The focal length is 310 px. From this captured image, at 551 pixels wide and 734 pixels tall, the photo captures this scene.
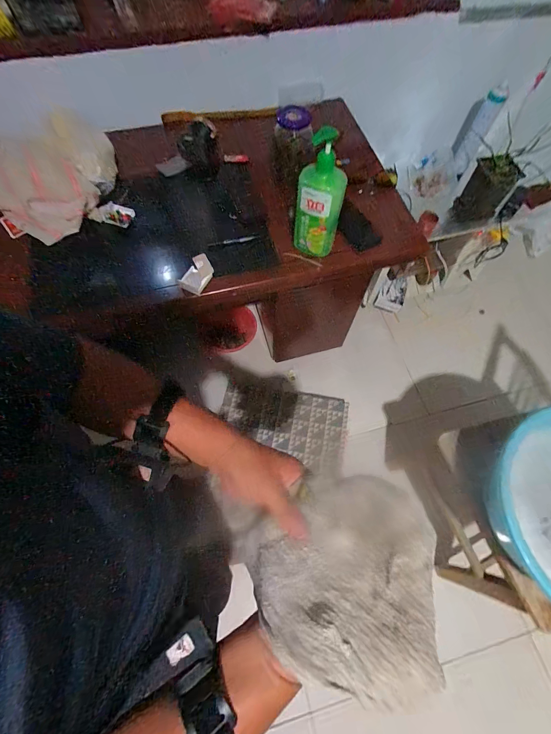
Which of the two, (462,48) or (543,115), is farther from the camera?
(543,115)

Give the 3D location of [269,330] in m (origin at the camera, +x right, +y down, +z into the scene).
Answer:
(-0.025, -0.154, 1.321)

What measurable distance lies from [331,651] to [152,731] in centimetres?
15.8

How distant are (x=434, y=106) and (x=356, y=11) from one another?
486 mm

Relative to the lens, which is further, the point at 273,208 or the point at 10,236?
the point at 273,208

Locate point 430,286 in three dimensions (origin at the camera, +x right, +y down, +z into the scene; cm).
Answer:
(74.3, -38.6, 149.8)

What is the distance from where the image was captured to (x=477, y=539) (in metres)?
1.126

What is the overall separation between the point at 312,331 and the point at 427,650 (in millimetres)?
1101

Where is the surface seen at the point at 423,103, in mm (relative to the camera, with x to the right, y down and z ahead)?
(549, -976, 1161)

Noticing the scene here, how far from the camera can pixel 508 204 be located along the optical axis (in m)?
1.164

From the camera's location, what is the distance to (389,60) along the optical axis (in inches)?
39.00

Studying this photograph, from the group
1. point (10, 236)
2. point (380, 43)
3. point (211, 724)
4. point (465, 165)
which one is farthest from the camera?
point (465, 165)

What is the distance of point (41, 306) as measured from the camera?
88.9 centimetres

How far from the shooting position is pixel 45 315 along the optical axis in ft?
2.891

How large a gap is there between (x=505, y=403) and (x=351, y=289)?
3.000ft

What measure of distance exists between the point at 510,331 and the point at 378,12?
132.5 cm

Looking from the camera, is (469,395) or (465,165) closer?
(465,165)

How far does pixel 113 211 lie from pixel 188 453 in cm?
73.4

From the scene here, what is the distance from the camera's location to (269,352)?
1.376m

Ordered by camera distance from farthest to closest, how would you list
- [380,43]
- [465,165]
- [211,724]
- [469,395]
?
[469,395]
[465,165]
[380,43]
[211,724]

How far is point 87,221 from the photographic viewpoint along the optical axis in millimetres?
803

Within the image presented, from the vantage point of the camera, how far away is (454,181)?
122.2 cm

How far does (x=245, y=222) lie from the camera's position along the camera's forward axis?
1.061 meters
